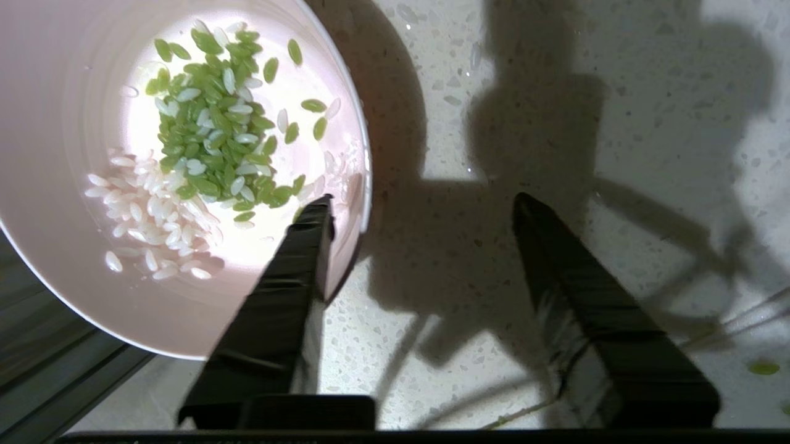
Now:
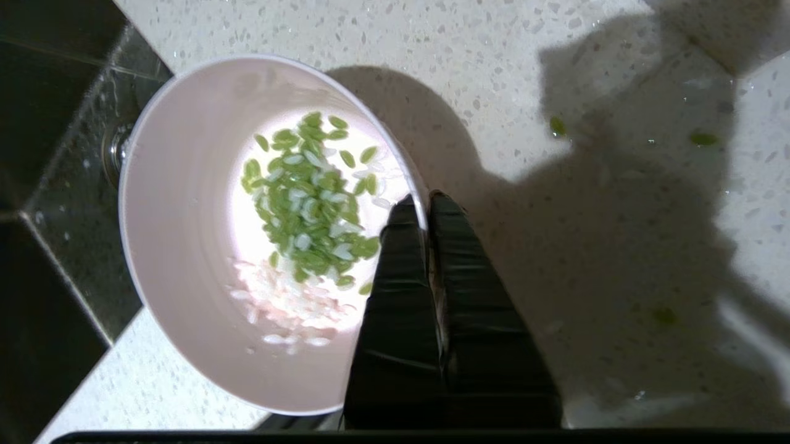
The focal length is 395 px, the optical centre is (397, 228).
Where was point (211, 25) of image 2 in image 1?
out of view
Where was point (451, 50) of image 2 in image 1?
out of view
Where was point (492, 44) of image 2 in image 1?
out of view
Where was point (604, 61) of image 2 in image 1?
out of view
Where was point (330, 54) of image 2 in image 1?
out of view
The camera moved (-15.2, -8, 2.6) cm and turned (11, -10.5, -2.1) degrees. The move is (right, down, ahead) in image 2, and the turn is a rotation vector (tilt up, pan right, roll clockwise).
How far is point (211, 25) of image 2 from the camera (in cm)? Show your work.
In image 1: out of view, so can't triangulate
Estimated depth: about 19.8 cm
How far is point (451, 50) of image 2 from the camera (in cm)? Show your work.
In image 1: out of view, so can't triangulate
Estimated depth: about 16.0 cm
